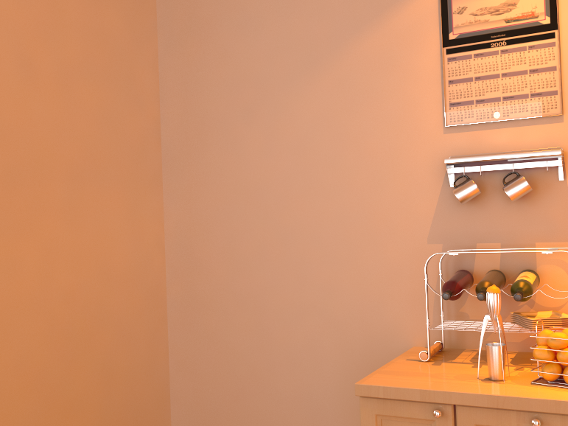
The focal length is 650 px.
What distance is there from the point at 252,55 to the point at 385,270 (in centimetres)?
111

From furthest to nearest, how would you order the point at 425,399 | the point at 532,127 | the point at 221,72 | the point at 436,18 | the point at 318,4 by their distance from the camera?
1. the point at 221,72
2. the point at 318,4
3. the point at 436,18
4. the point at 532,127
5. the point at 425,399

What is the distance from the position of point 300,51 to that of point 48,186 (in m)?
1.16

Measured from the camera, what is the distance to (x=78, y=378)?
2600 mm

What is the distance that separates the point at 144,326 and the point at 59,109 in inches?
40.2

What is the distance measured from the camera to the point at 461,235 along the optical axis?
8.05 feet

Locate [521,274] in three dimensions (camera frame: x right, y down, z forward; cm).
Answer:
(83, 21, 225)

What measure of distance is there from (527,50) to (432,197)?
2.06ft

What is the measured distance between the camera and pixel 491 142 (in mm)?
2402

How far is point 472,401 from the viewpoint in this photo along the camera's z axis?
5.99 feet

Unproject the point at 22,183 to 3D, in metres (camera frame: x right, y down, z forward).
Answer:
(-0.95, -0.11, 2.41)

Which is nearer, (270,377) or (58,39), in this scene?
(58,39)

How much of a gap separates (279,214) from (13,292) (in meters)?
1.09

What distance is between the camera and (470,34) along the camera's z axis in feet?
7.99

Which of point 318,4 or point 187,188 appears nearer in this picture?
point 318,4

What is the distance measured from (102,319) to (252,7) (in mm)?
1489

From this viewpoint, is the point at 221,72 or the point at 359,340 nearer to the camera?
the point at 359,340

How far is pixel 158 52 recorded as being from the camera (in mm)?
3127

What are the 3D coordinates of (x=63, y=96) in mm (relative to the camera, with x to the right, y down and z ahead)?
(-867, -460, 2598)

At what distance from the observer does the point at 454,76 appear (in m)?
2.46

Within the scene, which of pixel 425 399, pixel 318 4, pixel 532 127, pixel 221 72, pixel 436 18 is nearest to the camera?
pixel 425 399

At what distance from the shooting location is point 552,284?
90.6 inches

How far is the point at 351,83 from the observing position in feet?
8.74
